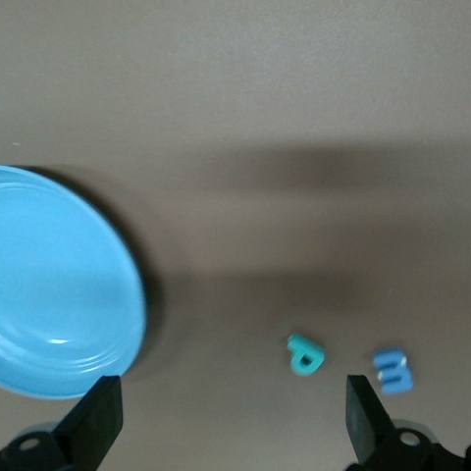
Forward gap along the tool axis between gripper tips and the blue plate at (1, 255)? Answer in a sentence.
That'd be 5.6 inches.
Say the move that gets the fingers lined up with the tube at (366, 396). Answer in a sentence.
This image doesn't seem to have a tube in it.
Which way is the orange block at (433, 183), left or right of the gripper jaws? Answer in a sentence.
I can't find the orange block in this picture.
